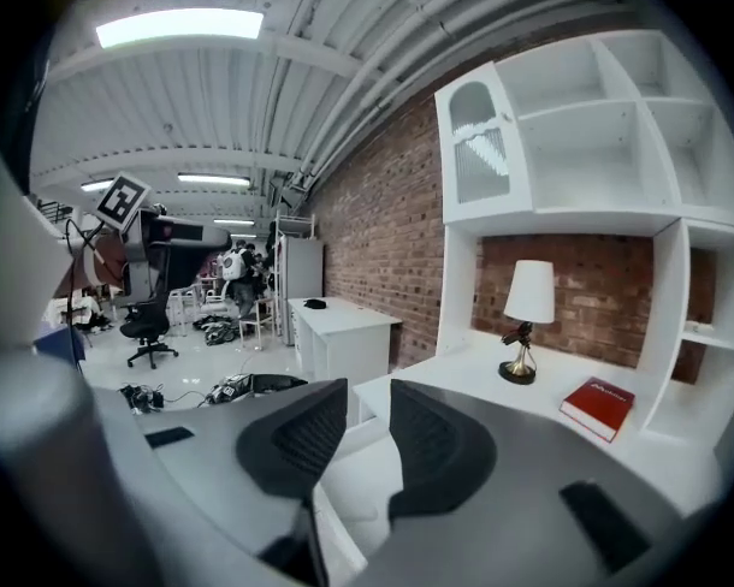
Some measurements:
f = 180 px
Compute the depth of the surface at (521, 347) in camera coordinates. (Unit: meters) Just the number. 0.48
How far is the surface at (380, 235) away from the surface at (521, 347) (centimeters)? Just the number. 127
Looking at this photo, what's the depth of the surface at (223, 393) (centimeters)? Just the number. 111
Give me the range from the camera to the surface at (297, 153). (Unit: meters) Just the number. 2.39
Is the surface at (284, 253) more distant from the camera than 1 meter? Yes
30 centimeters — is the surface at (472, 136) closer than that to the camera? No
